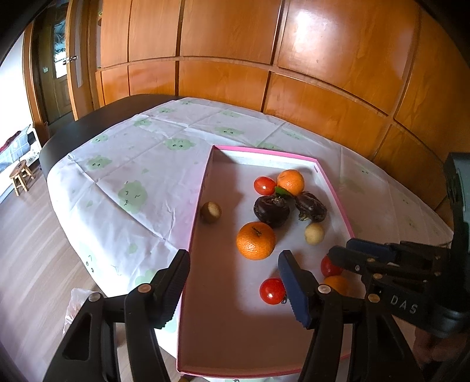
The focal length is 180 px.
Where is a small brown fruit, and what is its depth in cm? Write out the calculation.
Location: (211, 212)
Edge pixels: (202, 205), (217, 220)
Apparent size = sqrt((217 - 202)^2 + (220 - 205)^2) = 21 px
Real size ≈ 2.3 cm
Distance from the camera = focal length * real size / apparent size = 180 * 2.3 / 21 = 19.7 cm
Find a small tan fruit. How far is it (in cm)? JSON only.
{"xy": [314, 234], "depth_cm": 19.1}
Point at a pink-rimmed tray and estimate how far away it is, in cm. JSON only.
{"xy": [203, 188], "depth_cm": 21.7}
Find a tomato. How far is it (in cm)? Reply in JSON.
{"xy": [272, 291], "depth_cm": 14.1}
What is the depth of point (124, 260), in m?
0.166
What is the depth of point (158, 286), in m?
0.075
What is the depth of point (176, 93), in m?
0.625
